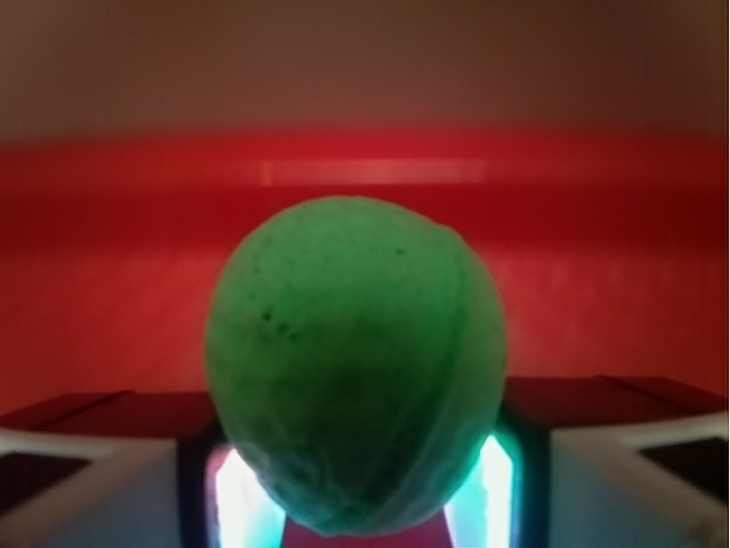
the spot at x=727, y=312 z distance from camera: 82 millimeters
